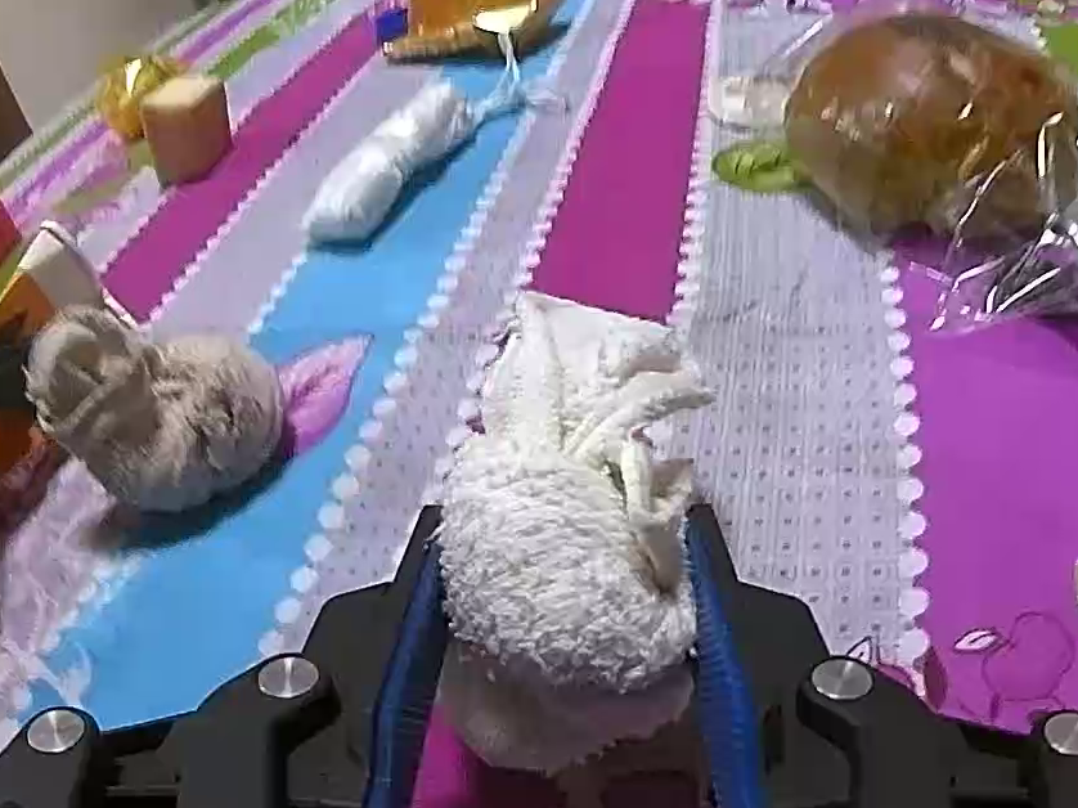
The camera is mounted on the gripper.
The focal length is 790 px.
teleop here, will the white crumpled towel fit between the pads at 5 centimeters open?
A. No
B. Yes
B.
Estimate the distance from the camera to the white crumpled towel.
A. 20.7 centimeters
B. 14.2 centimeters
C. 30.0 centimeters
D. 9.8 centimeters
D.
